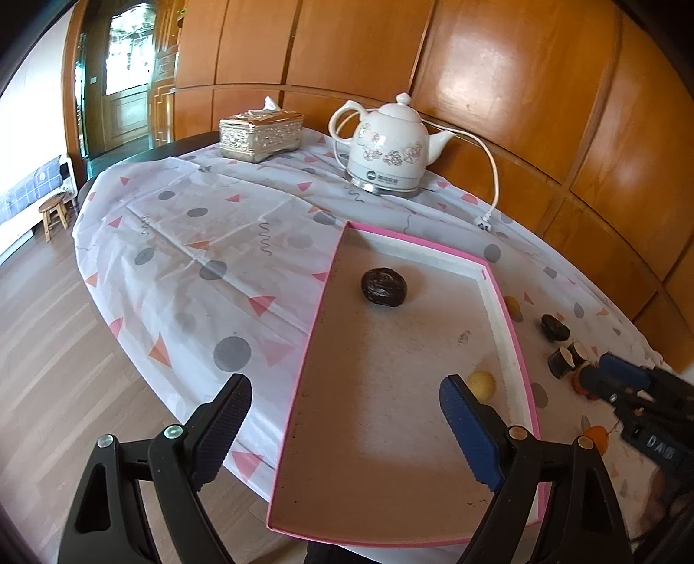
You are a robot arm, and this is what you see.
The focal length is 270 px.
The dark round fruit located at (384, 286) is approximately 4 cm in width.
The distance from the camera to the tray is 15 cm.
